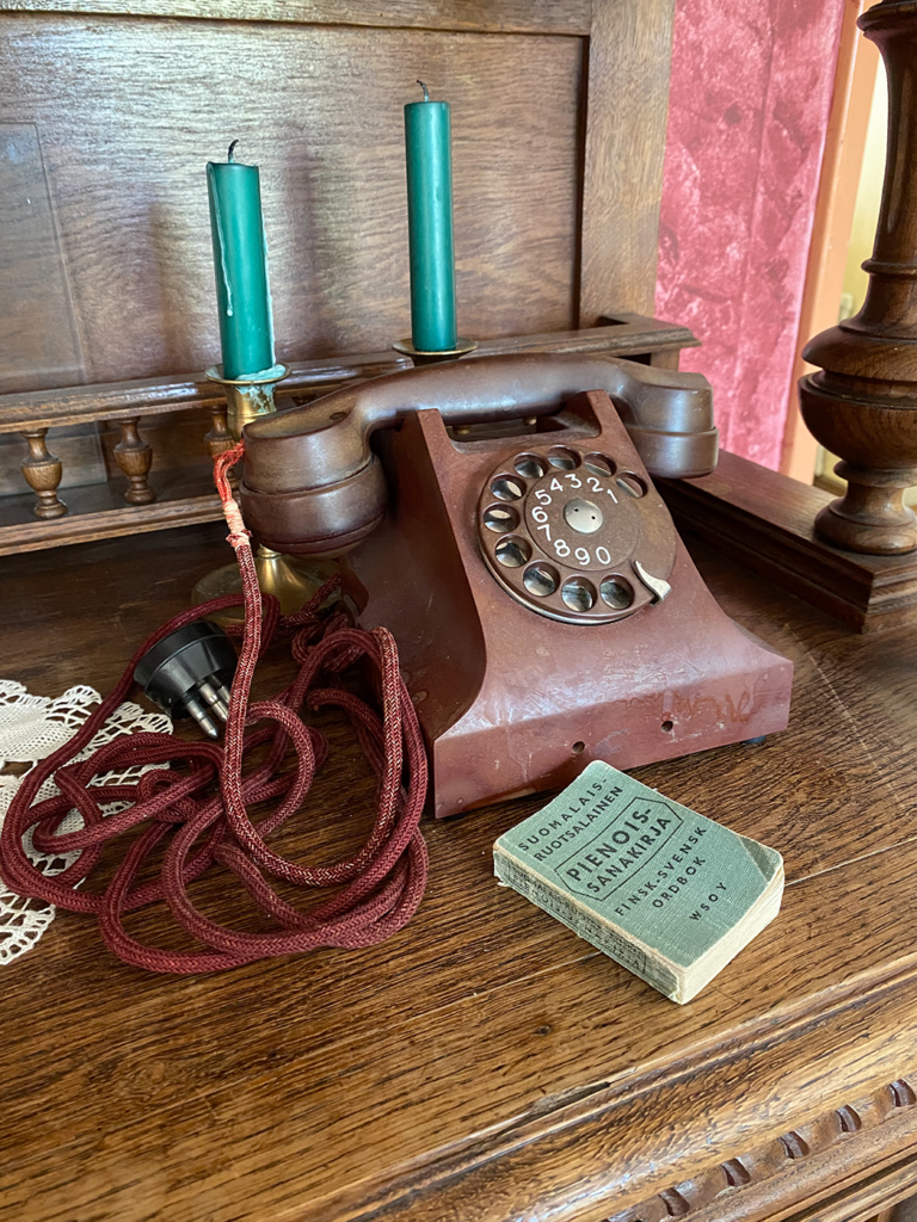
Planning a pinch grasp: is the small green book at 644,877 narrower than the 90 mm finger gap? True or false?
true

Planning a pinch grasp: is the black electrical plug at 191,673 narrower than the 18 mm finger gap? True or false?
false

Planning a pinch grasp: is the brown bakelite telephone at 524,560 narrower than the 120 mm finger gap? True or false?
false

Planning a pinch grasp: is the green candle at 429,222 narrower than the 50 mm finger gap? True or false?
true

